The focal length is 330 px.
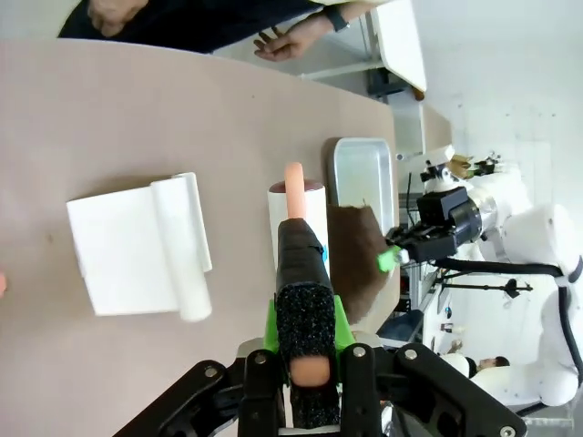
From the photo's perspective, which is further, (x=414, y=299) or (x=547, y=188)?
(x=547, y=188)

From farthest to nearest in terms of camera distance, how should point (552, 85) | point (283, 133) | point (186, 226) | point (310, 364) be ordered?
1. point (552, 85)
2. point (283, 133)
3. point (186, 226)
4. point (310, 364)

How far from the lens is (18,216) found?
0.621 ft

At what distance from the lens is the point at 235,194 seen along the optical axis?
0.394m

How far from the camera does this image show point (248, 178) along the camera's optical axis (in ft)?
1.349

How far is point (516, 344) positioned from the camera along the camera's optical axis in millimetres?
3261

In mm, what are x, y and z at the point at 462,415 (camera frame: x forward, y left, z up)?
(77, -48, -52)

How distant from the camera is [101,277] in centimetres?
24.2

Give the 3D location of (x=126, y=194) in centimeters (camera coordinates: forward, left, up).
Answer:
(22.7, 13.1, 3.1)

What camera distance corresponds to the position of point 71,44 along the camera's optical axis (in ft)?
0.666

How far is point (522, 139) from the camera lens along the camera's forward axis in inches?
115.78

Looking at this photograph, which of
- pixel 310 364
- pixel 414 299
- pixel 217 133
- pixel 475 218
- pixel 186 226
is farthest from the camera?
pixel 414 299

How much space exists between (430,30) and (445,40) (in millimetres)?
264

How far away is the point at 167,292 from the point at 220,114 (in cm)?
22.4

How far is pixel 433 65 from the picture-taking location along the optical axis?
3.374m

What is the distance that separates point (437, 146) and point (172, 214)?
2337mm

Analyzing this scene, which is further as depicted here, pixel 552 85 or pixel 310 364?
pixel 552 85

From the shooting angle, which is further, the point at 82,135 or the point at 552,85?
the point at 552,85

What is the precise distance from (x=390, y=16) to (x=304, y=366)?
123.7cm

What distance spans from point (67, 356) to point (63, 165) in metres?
0.163

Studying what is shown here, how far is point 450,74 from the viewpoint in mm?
3275

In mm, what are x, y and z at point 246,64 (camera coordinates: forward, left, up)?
(393, 68, 227)

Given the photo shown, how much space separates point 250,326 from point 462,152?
3.757 m
